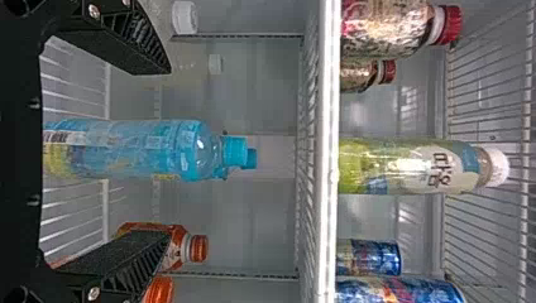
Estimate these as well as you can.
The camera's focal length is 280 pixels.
[request] With fingers that open to 1 centimetre, is the cap at (235,143) narrow enough for the gripper to close around it? Yes or no?
[reply] No
[request] Which horizontal direction in the frame leads the blue-capped bottle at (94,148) to the cap at (235,143)?
[reply] Right
